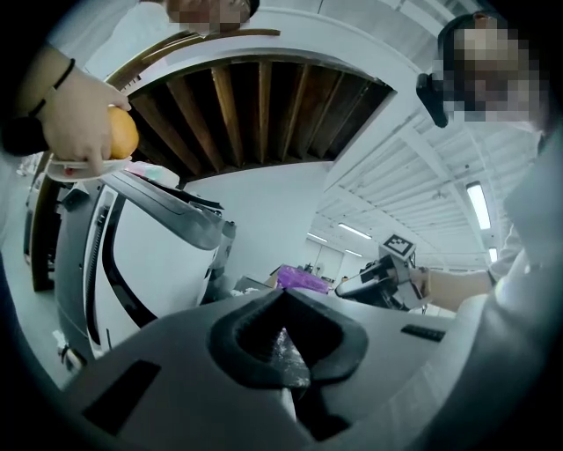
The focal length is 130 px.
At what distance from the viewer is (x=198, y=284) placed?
0.41 m

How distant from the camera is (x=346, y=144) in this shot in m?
1.49

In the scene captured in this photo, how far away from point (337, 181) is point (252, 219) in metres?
1.50

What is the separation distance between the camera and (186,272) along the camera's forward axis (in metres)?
0.34

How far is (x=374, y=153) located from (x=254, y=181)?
1.48 meters

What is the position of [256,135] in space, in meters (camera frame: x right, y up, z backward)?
(-0.241, 0.842, -1.117)

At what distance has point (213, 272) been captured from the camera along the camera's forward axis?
3.231 feet

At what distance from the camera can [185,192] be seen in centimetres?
43.4

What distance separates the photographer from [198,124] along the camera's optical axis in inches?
32.55

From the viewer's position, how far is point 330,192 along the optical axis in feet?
8.97

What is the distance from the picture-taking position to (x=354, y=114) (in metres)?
1.05

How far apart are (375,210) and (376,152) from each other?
6.379 feet

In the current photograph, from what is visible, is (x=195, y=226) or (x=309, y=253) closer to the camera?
(x=195, y=226)

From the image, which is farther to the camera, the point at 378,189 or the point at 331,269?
the point at 331,269

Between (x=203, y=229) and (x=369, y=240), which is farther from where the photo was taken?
(x=369, y=240)

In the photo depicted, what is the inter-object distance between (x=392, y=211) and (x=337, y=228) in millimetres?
2157

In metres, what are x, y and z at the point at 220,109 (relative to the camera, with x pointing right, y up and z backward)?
(-0.442, 0.821, -0.731)
